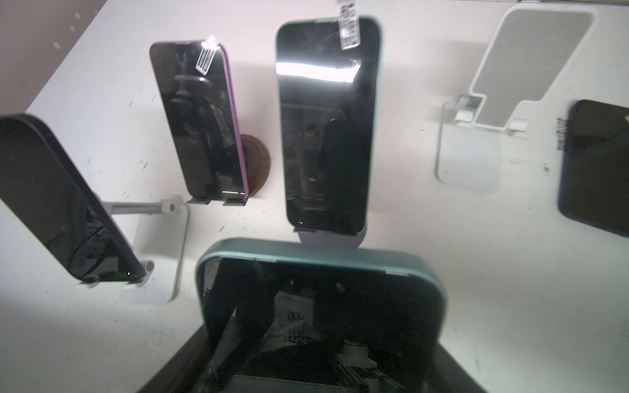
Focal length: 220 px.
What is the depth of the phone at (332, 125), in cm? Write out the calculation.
True size ~ 6.8 cm
Edge pixels: (281, 124), (374, 126)
Size in the image = sqrt((374 - 281)**2 + (126 - 124)**2) = 93 px
Distance = focal length * true size / size in the image = 220 * 6.8 / 93 = 16.1 cm
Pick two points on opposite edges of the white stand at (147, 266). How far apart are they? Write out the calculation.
True size ~ 10.9 cm
Edge pixels: (145, 203), (149, 304)
Size in the image = sqrt((149 - 145)**2 + (304 - 203)**2) = 101 px
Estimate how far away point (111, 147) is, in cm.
33.9
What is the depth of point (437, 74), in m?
0.316
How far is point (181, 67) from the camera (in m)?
0.198
